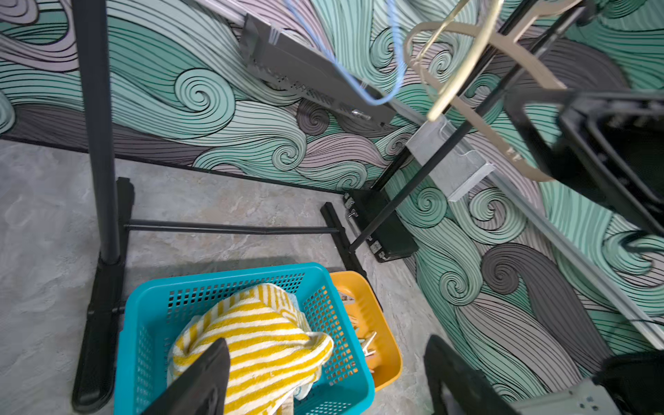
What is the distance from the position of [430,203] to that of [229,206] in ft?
2.368

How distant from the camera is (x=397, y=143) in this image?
0.965 m

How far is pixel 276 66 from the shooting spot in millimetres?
441

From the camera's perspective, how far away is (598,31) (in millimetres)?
580

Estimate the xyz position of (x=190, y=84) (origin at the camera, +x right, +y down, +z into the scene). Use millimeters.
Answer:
(-325, -281, 550)

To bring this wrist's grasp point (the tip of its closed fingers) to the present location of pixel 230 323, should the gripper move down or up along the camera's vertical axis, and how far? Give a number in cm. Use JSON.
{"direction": "down", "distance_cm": 9.1}

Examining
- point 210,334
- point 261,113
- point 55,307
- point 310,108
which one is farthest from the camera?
point 310,108

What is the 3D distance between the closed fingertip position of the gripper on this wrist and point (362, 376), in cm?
40.3

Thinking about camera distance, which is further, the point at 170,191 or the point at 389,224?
the point at 389,224

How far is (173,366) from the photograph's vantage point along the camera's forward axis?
0.292 m

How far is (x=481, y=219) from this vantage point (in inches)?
30.41

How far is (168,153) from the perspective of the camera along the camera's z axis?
25.16 inches

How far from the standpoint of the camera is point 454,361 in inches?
2.91

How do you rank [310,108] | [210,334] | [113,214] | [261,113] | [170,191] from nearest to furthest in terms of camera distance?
[210,334], [113,214], [170,191], [261,113], [310,108]

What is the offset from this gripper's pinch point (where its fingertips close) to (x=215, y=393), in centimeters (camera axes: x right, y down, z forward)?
(-3.9, 0.9, -1.4)

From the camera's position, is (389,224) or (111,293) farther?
(389,224)

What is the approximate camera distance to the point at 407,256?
2.965ft

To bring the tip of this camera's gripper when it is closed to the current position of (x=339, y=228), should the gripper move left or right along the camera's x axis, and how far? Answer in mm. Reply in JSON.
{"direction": "right", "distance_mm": 40}

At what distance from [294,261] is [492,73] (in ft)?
2.832

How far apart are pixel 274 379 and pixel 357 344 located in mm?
196

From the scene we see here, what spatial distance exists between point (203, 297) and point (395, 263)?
0.665 m

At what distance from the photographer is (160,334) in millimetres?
386

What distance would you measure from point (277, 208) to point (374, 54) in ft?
1.656

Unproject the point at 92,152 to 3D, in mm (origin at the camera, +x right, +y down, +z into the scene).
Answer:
(-261, -62, 259)

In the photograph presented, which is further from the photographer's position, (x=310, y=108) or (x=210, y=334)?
(x=310, y=108)

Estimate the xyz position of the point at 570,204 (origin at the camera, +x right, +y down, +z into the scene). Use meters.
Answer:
(0.640, -0.019, 0.612)

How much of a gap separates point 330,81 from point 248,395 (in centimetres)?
52.8
